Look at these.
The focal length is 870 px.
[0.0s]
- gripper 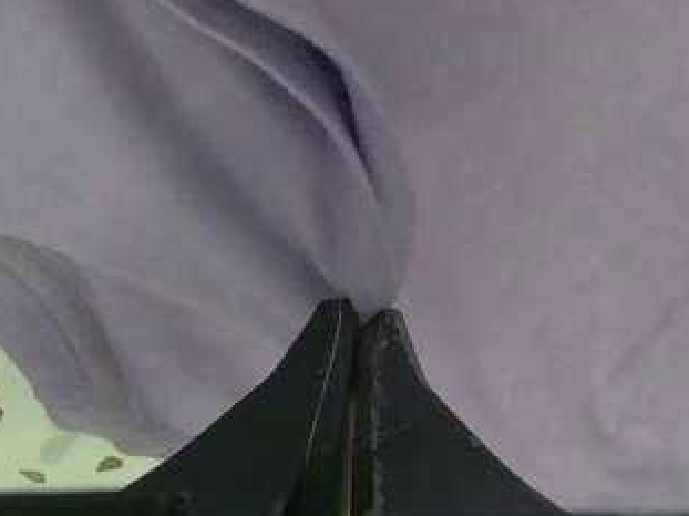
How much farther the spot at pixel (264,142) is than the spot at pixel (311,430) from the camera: 10.0 cm.
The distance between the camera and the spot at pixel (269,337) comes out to 21.0 cm.
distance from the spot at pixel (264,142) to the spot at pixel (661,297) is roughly 10.7 cm
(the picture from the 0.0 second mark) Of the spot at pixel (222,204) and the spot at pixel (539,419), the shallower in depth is the spot at pixel (222,204).
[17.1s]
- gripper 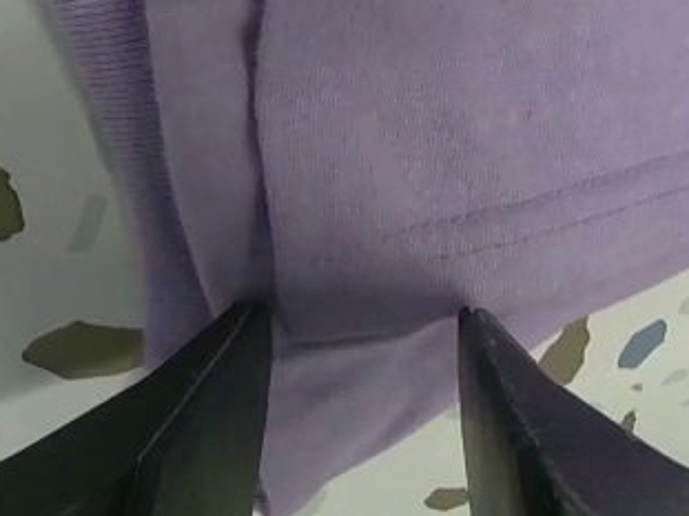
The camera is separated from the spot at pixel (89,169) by 13.1 cm.
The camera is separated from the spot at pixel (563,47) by 13.4 cm.
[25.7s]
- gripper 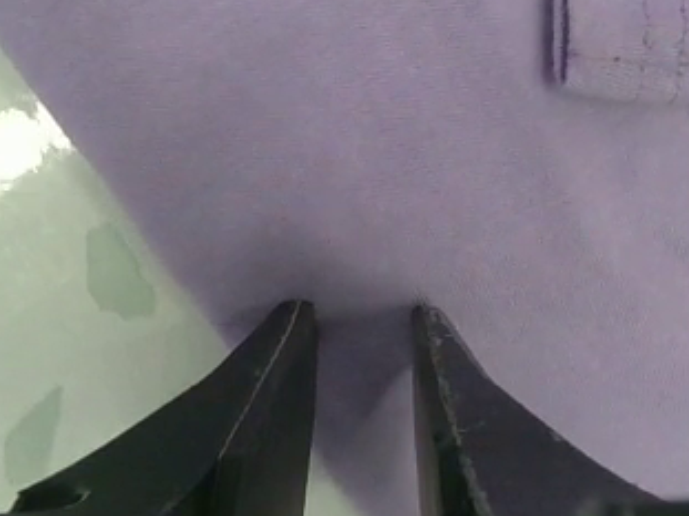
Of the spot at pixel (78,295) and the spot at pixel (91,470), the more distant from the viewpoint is the spot at pixel (78,295).
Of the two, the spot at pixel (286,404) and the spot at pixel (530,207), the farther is the spot at pixel (530,207).
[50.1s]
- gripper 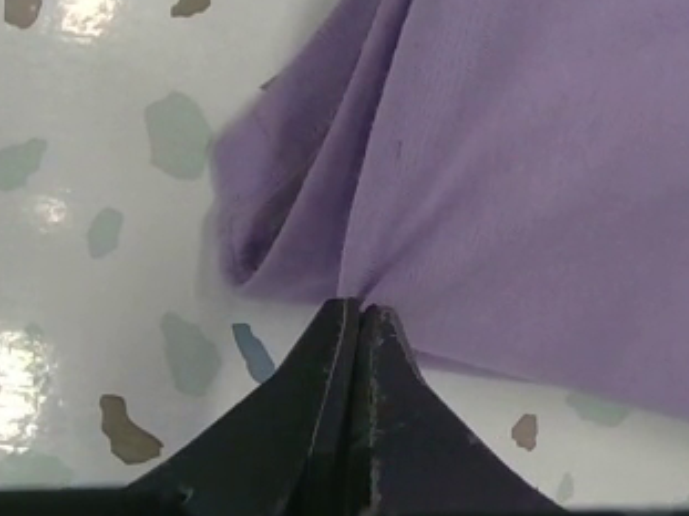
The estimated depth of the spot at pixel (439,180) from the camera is 18.7 cm.
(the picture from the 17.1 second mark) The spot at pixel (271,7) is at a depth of 10.9 cm.
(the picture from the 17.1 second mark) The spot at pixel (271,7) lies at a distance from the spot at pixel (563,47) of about 5.1 cm.
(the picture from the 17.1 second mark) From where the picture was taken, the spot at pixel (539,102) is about 13.8 cm away.
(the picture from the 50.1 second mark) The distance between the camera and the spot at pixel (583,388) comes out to 21.2 cm.
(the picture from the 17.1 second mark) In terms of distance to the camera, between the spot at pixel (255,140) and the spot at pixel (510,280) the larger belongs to the spot at pixel (510,280).
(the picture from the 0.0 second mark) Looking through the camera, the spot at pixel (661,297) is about 21.5 cm away.
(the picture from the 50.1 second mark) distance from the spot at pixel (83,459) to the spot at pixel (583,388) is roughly 11.9 cm
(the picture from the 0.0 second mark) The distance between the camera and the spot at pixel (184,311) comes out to 21.5 cm.
